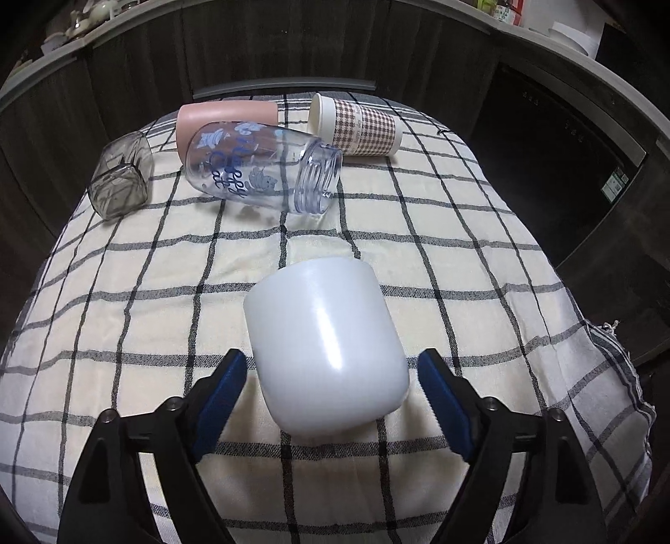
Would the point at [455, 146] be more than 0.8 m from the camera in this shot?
No.

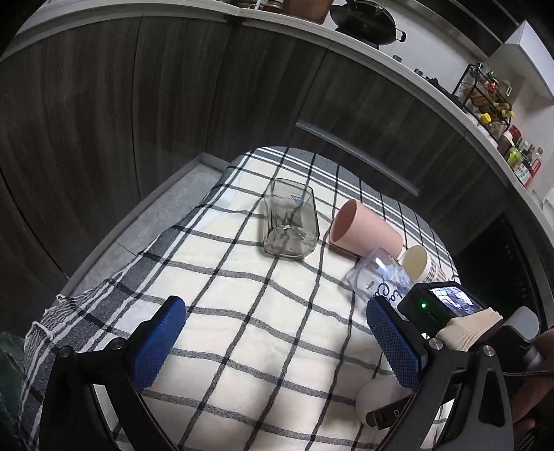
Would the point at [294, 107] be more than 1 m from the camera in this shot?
No.

